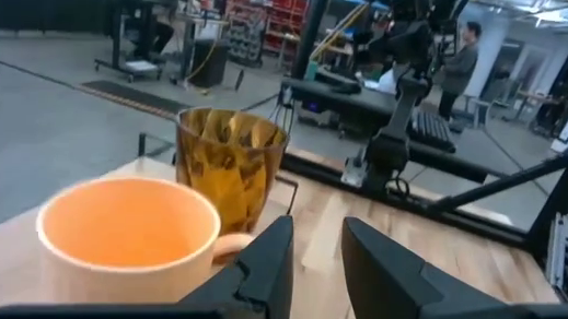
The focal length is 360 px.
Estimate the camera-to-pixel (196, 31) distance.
3.88 m.

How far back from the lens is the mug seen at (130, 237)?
0.21 m.

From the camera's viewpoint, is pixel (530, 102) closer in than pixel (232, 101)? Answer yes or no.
No.

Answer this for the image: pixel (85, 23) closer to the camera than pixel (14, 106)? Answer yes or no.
No.

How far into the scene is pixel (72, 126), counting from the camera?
2.62 m.

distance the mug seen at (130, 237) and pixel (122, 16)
4.15 m.

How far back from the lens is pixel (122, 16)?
3.72 m.

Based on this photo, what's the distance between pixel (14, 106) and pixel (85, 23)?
2.26 m.

